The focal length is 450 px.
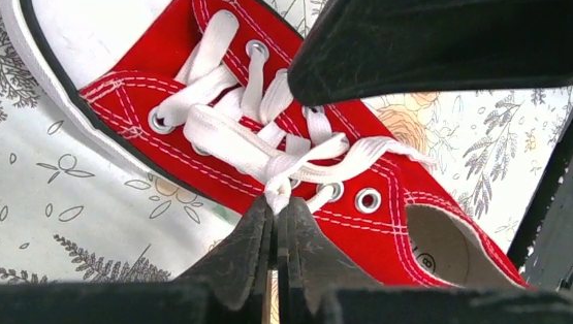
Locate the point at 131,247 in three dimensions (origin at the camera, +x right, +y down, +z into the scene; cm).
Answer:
(-6.6, 3.6, 19.0)

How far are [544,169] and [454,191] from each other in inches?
3.27

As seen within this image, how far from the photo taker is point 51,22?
14.1cm

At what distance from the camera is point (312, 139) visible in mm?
167

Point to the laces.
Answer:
(261,148)

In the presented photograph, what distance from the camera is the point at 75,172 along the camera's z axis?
182mm

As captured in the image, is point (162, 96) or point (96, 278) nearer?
point (162, 96)

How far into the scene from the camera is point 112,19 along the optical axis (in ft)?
0.484

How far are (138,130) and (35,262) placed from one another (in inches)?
2.85

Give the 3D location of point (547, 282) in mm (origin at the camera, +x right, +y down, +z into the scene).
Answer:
(174, 80, 295)

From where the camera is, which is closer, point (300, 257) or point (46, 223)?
point (300, 257)

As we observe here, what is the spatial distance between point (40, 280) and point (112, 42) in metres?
0.099

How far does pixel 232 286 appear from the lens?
75 mm

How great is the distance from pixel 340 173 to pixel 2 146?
0.131 m

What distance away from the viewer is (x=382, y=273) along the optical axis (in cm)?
17.2

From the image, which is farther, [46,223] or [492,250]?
[492,250]

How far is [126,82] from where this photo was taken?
148 millimetres

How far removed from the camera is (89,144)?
0.184 metres
